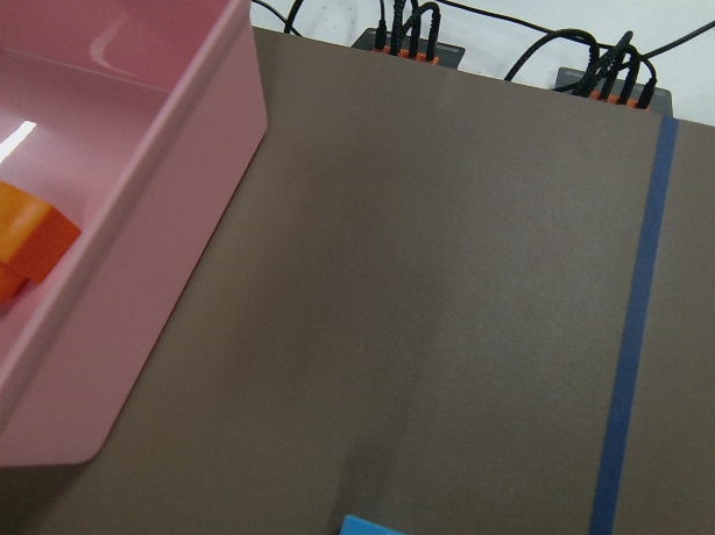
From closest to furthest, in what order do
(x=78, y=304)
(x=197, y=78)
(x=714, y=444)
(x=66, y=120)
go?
(x=78, y=304), (x=197, y=78), (x=714, y=444), (x=66, y=120)

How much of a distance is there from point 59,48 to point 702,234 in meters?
0.41

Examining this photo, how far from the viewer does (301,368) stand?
277mm

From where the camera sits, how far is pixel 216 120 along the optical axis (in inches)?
10.30

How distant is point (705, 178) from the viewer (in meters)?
0.31

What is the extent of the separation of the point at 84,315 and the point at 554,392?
0.22 meters

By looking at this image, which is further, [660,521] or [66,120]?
[66,120]

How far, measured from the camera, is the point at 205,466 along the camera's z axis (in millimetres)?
260

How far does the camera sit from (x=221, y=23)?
23.8 centimetres

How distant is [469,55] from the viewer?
1.627 feet

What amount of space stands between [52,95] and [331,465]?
299mm

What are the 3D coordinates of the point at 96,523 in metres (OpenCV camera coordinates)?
(-0.122, 0.120, 0.251)

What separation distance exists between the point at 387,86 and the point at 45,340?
24.9 centimetres

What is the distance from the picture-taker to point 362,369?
10.83 inches

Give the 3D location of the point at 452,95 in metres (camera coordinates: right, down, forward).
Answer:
(0.061, -0.110, 0.343)

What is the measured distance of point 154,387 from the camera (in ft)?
0.91

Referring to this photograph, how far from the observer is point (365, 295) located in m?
0.29

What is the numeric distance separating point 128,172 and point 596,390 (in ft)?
0.77

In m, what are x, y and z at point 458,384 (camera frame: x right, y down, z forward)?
(0.051, 0.059, 0.269)

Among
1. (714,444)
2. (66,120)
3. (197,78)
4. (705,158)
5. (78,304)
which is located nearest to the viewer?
(78,304)

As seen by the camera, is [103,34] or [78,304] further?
[103,34]

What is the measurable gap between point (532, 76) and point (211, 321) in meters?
0.37

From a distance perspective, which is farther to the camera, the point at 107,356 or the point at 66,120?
the point at 66,120
